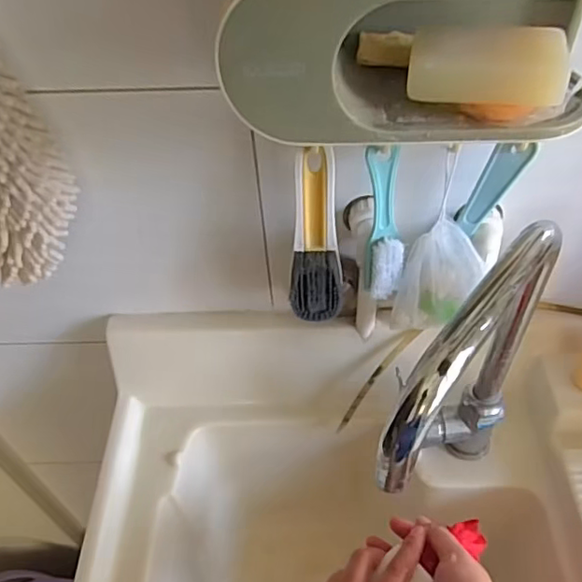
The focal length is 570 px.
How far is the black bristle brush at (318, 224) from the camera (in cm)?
49.7
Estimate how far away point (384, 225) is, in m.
0.471
